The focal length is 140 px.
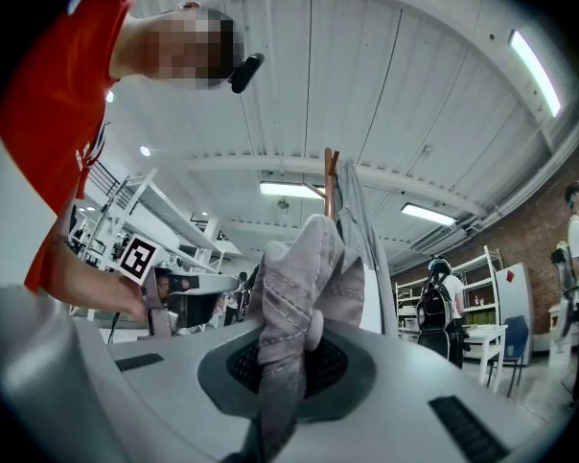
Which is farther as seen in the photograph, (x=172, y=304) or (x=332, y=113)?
(x=332, y=113)

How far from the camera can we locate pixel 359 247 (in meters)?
0.361

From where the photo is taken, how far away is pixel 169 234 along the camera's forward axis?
3.544 metres

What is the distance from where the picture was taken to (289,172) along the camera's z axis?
212.6 cm

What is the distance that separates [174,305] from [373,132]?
2.115 metres

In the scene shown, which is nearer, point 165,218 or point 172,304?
point 172,304

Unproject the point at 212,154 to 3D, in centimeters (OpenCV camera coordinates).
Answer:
(-119.8, -119.3, 196.7)

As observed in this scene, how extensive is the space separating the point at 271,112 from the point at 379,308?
1944mm

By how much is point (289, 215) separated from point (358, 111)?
2.250m

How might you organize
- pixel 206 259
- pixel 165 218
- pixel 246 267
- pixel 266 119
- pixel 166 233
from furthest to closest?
pixel 246 267
pixel 166 233
pixel 206 259
pixel 165 218
pixel 266 119

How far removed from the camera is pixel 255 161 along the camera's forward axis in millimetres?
1874

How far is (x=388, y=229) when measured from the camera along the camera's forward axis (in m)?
3.012

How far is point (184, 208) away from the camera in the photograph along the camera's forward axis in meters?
3.464

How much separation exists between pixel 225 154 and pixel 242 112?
2.402ft

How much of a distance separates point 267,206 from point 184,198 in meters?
2.129

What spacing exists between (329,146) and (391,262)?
14.697 ft

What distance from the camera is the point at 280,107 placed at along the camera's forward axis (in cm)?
133.5

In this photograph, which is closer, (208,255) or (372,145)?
(372,145)

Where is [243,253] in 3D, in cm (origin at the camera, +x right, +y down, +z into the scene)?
(-147.7, 70.9, 455.6)

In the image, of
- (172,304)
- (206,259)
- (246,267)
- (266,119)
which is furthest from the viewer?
(246,267)

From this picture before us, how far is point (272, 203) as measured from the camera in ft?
9.387

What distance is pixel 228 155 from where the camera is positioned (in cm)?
196.5

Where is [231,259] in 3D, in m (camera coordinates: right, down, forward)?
(-2.029, 0.963, 4.828)
